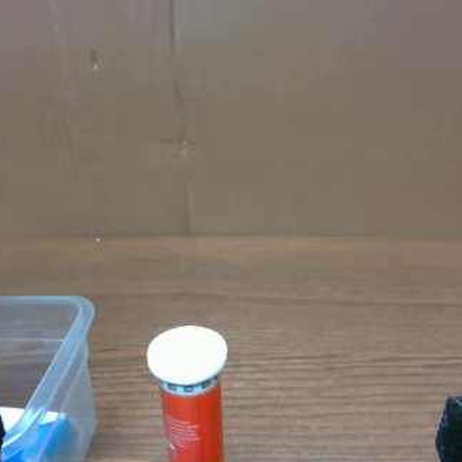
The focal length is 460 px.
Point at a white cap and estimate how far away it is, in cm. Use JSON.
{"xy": [186, 350], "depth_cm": 19.9}
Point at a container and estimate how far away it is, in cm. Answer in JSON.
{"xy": [0, 347], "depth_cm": 33.9}
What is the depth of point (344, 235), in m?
0.62
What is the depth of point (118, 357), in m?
0.41
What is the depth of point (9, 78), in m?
0.57
